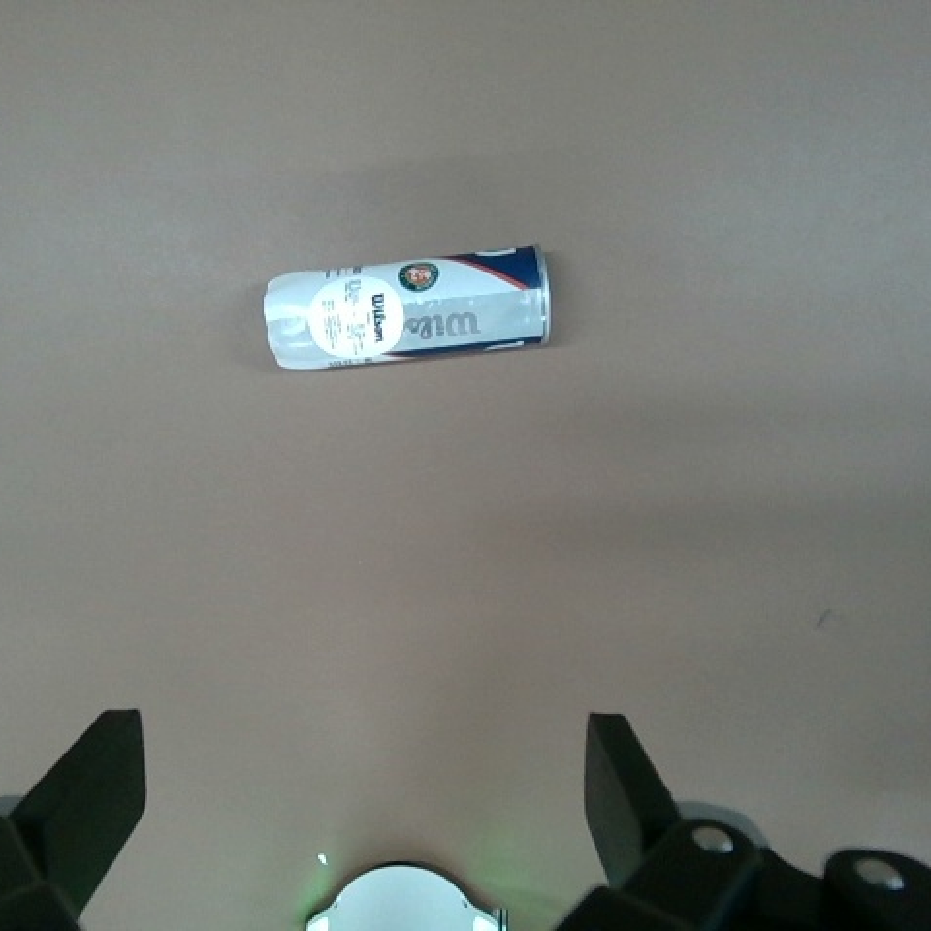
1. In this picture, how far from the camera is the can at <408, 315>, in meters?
Approx. 0.553 m.
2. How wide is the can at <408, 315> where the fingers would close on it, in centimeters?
Approx. 6.9 cm.
